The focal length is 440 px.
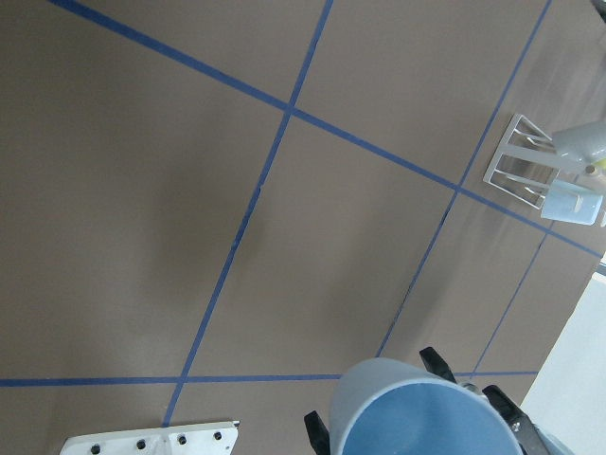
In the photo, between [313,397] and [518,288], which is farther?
[518,288]

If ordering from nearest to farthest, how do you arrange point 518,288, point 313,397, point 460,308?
point 313,397 < point 460,308 < point 518,288

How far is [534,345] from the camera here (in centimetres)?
125.9

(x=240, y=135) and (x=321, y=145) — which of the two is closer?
(x=240, y=135)

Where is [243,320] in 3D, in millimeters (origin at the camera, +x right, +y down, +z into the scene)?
(-87, 131, 639)

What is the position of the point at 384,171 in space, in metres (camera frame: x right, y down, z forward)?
(0.125, -0.091, 0.679)

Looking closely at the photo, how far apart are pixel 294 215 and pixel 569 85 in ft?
2.116

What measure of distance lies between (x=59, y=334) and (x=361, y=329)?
0.488m

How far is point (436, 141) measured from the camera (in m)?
0.716

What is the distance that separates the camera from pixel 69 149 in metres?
0.435

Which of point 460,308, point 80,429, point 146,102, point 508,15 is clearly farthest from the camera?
point 460,308

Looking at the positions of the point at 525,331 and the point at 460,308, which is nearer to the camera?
the point at 460,308

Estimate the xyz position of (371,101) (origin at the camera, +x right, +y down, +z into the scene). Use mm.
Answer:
(95, -179, 616)

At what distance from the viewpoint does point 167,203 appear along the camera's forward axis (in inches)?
20.06

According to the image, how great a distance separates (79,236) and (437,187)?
1.841ft

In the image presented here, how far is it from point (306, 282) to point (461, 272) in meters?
0.394

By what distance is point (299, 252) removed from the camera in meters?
0.647

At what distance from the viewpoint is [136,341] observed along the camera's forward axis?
0.555 metres

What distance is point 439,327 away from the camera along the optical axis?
0.941m

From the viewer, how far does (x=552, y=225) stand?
1.046 m

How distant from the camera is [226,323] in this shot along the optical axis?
2.046 ft

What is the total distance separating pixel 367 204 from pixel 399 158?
86 millimetres

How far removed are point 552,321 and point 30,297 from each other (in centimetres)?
130.1
